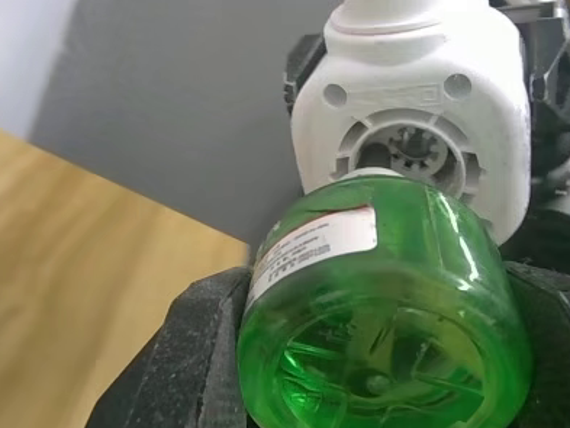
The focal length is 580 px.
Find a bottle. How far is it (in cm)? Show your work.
Location: (379, 319)
Edges: (237, 344), (516, 304)
Size in the image = √((516 − 237)² + (344 − 304)²) = 282 px
True size ≈ 3.9 cm
Depth = focal length × true size / size in the image = 580 × 3.9 / 282 = 8.0 cm
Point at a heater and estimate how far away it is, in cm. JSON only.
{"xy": [411, 113], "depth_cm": 12.1}
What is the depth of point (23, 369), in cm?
36.0
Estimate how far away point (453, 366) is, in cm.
8.1
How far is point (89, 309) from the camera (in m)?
0.435
